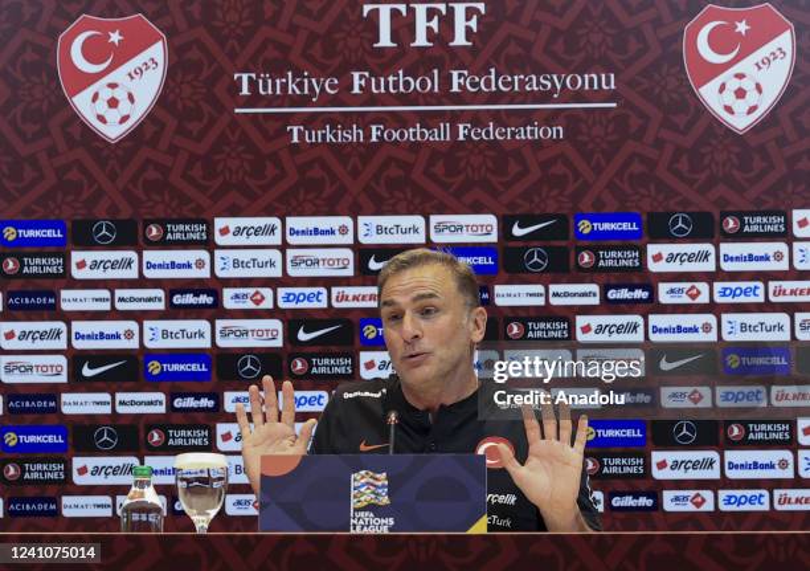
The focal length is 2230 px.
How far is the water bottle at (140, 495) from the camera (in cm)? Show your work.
Edge pixels: (142, 465), (142, 532)
Actual size parallel to the image plane ~ 12.7 cm
Size in pixels = 532 - 465 = 67 px
Distance from the camera = focal length * actual size / size in pixels = 2230 * 12.7 / 67 = 422.7 cm
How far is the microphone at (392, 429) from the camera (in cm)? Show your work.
Edge pixels: (392, 410), (392, 454)
Actual size parallel to the image plane ~ 9.2 cm
Size in pixels = 454 - 410 = 44 px
Distance from the camera = focal length * actual size / size in pixels = 2230 * 9.2 / 44 = 466.3 cm
